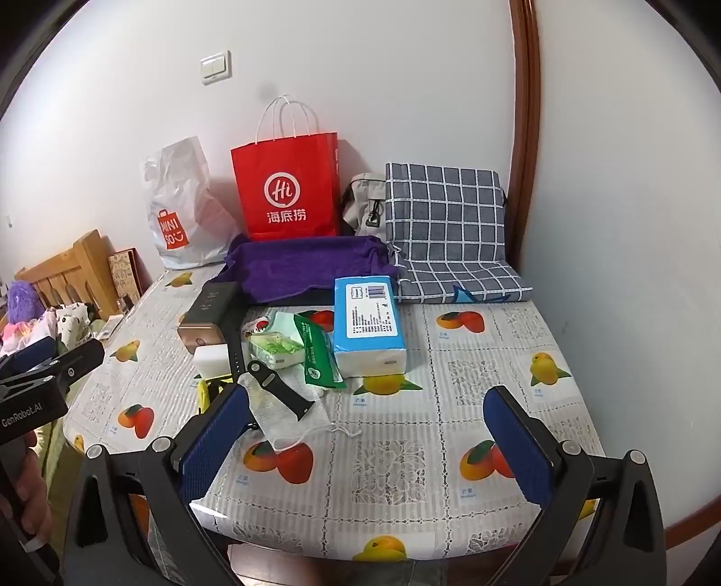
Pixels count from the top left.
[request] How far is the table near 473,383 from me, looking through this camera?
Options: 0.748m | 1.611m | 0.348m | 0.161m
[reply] 0.348m
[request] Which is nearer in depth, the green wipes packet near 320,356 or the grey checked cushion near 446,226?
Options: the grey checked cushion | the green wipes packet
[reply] the green wipes packet
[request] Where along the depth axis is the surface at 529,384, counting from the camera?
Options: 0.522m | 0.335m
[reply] 0.335m
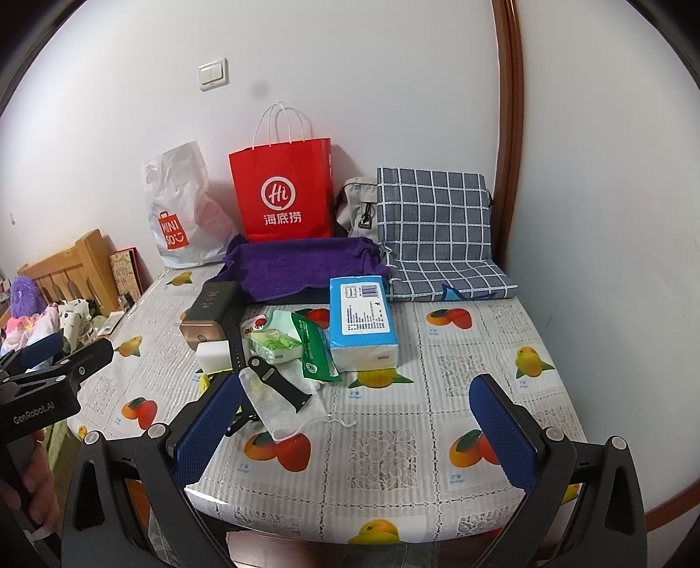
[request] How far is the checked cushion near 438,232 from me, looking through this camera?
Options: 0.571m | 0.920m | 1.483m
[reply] 0.571m
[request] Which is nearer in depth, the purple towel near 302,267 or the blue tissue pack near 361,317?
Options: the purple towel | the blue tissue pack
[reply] the blue tissue pack
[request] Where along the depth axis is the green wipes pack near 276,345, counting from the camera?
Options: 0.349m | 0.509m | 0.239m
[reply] 0.349m
